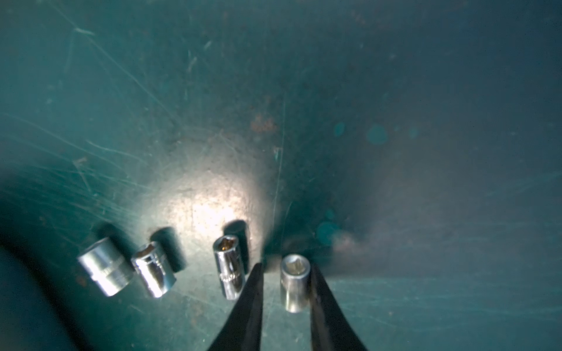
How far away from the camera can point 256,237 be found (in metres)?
0.091

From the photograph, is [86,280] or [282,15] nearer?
[282,15]

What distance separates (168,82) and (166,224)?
59 mm

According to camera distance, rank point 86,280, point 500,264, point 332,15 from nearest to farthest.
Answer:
1. point 332,15
2. point 500,264
3. point 86,280

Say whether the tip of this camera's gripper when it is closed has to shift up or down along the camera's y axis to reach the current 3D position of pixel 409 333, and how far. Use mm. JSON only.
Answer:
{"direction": "down", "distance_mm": 28}

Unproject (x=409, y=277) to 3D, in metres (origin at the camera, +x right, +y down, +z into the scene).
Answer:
(0.060, 0.046, 0.091)

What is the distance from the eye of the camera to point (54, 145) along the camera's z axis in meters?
0.086

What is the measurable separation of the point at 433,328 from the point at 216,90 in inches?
5.77

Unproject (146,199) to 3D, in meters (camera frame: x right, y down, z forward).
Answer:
(-0.061, 0.012, 0.090)

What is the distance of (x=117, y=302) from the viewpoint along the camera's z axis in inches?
4.35

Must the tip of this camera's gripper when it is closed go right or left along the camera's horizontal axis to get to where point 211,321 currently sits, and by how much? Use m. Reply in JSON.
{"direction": "left", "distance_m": 0.039}

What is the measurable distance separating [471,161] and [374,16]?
6.2 centimetres

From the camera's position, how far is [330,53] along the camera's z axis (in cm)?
6.8

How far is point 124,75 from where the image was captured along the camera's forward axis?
0.075 m

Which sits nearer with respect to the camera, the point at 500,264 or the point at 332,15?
the point at 332,15

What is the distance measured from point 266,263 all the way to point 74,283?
109 mm

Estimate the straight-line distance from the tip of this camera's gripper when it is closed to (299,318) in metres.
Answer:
0.026

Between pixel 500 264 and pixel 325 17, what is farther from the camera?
pixel 500 264

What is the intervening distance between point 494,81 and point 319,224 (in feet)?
0.254

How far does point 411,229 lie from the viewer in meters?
0.085

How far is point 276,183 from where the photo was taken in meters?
0.083

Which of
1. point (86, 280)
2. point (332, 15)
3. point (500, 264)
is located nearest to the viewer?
point (332, 15)

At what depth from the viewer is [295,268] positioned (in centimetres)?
8.7

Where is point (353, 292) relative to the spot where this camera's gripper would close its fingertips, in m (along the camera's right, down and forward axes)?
(0.036, 0.005, 0.001)

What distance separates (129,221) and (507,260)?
0.562ft

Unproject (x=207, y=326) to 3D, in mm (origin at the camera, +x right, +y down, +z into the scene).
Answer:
(-41, 82, 111)

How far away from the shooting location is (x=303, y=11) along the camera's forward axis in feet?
0.215
